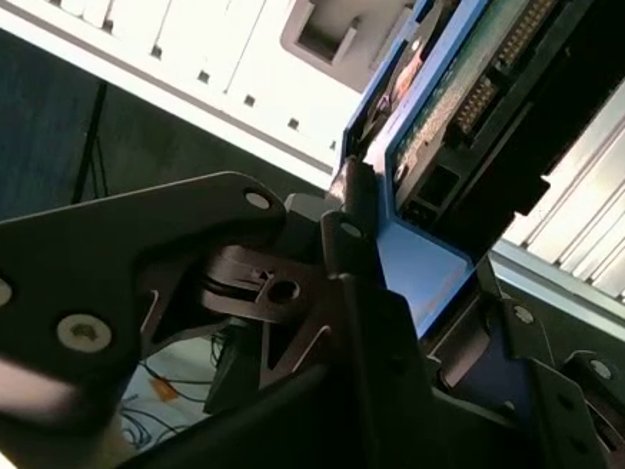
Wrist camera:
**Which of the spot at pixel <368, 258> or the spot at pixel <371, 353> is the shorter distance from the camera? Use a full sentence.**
In the depth comparison of the spot at pixel <368, 258> and the spot at pixel <371, 353>, the closer one is the spot at pixel <371, 353>.

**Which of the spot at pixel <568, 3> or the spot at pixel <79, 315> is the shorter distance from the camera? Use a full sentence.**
In the depth comparison of the spot at pixel <568, 3> and the spot at pixel <79, 315>, the closer one is the spot at pixel <79, 315>.

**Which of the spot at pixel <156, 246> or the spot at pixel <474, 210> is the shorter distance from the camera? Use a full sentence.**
In the depth comparison of the spot at pixel <156, 246> and the spot at pixel <474, 210>, the closer one is the spot at pixel <156, 246>.

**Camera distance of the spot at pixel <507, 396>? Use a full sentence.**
In this image, the depth of the spot at pixel <507, 396> is roughly 4.1 inches.

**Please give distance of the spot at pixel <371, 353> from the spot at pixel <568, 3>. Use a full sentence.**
The Euclidean distance from the spot at pixel <371, 353> to the spot at pixel <568, 3> measures 3.2 inches.

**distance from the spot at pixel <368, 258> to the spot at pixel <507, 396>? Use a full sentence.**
The spot at pixel <368, 258> and the spot at pixel <507, 396> are 1.5 inches apart.

